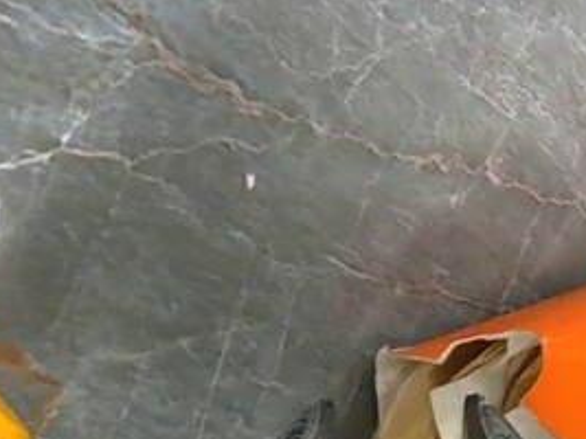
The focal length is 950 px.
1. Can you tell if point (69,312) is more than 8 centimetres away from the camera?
Yes
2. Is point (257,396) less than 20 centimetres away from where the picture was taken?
Yes
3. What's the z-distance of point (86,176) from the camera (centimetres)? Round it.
14 centimetres
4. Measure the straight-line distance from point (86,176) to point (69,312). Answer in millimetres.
20 millimetres
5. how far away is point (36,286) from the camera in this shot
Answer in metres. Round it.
0.14 metres
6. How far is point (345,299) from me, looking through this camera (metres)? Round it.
0.16 metres
